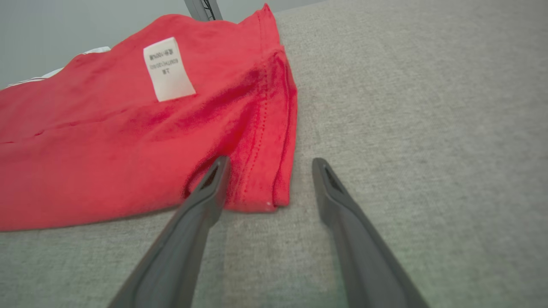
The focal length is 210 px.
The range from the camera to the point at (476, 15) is 6.5 inches.
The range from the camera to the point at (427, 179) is 3.6 inches.
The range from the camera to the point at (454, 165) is 3.7 inches.
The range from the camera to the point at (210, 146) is 4.2 inches.
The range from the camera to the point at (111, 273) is 3.6 inches.
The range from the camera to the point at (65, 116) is 6.6 inches.
